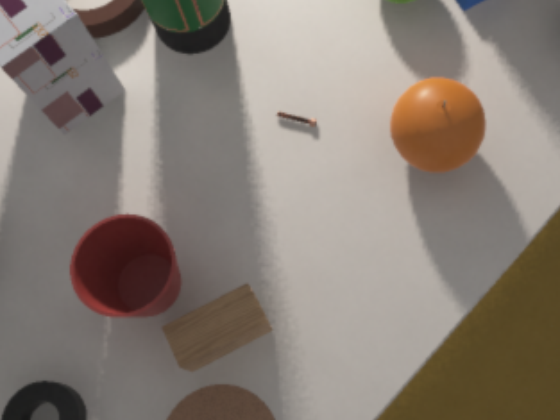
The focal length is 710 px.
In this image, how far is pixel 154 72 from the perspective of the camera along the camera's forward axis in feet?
2.298

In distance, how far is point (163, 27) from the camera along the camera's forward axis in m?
0.666

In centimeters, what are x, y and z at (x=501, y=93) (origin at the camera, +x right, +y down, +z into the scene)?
(21.1, -11.1, 66.4)

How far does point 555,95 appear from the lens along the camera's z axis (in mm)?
659

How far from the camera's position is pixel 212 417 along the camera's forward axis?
59.6cm

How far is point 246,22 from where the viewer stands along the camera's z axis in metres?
0.709

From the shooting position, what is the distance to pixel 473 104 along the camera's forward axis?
1.931ft

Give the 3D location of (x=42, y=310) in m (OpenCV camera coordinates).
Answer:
(-0.209, 0.088, 0.639)

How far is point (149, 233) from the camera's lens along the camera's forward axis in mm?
595

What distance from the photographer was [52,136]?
2.260 ft

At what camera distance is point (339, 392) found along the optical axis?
0.597m
